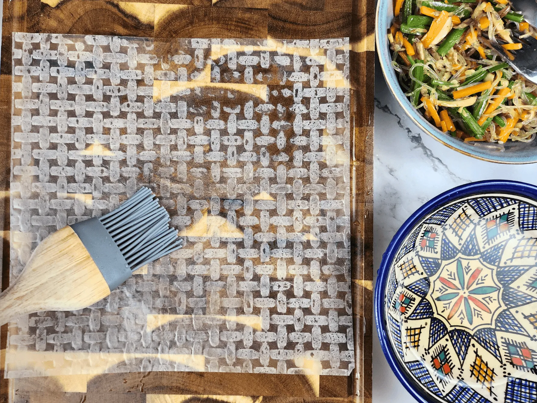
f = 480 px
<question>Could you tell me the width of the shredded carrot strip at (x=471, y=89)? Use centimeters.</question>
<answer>The span of the shredded carrot strip at (x=471, y=89) from edge to edge is 0.6 centimetres.</answer>
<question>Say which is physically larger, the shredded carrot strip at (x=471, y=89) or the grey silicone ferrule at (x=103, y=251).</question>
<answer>For the grey silicone ferrule at (x=103, y=251) versus the shredded carrot strip at (x=471, y=89), the larger object is the grey silicone ferrule.</answer>
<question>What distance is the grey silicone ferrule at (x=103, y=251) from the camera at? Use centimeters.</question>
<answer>The camera sees the grey silicone ferrule at (x=103, y=251) at a depth of 30.5 centimetres.</answer>
